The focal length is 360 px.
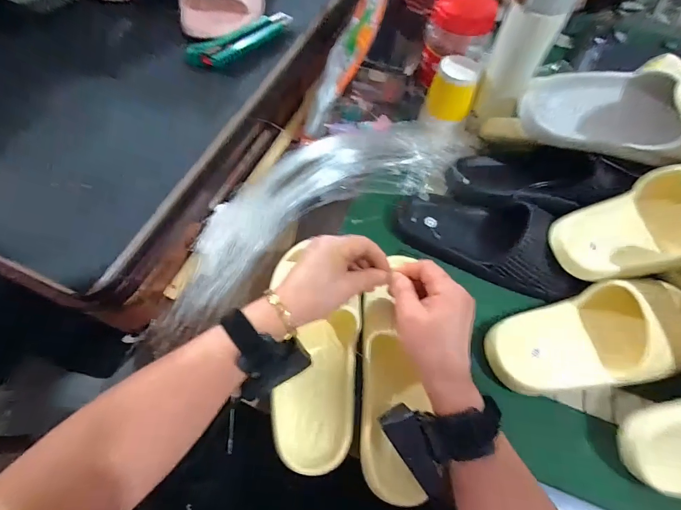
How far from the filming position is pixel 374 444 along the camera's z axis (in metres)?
0.34

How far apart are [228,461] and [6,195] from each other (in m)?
0.45

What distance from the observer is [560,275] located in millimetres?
406

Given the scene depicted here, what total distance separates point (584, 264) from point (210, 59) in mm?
499

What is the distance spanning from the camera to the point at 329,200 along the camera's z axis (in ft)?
1.60

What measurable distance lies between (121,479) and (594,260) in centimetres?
47.6

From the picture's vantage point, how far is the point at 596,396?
1.277 feet

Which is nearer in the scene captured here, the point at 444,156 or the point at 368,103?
the point at 444,156

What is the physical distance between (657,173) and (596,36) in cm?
42.1

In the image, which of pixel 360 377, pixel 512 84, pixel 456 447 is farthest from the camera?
pixel 512 84

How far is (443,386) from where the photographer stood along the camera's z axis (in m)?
0.30

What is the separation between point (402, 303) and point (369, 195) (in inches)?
7.91

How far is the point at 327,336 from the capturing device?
39.8cm

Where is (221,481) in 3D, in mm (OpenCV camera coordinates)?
(-160, 307, 480)

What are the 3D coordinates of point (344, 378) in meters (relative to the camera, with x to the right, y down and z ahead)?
(0.004, 0.128, 0.366)

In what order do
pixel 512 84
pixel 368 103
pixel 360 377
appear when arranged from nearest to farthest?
pixel 360 377
pixel 512 84
pixel 368 103

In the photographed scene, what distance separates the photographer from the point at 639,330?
369mm

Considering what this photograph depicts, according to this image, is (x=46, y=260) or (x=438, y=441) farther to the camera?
(x=46, y=260)

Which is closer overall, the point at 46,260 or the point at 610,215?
the point at 610,215

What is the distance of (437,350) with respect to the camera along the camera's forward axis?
0.31 meters

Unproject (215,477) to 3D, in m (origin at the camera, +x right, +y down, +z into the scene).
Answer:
(-0.169, 0.302, 0.481)

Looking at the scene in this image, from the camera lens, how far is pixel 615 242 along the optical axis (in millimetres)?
403

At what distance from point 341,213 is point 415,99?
0.815ft
